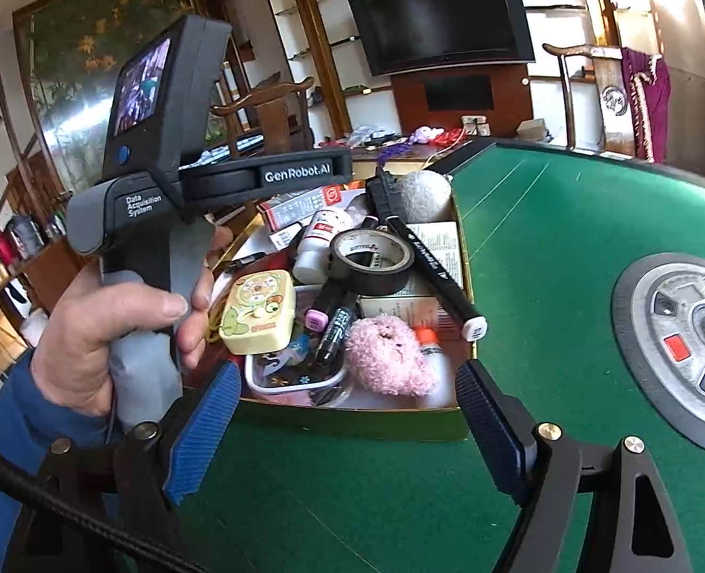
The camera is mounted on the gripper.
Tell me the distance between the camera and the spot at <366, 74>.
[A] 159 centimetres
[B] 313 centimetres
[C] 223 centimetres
[C]
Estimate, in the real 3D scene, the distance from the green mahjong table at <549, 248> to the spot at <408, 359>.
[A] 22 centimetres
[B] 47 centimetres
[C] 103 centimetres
[A]
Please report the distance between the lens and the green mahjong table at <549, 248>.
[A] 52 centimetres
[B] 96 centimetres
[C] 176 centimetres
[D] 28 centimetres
[D]
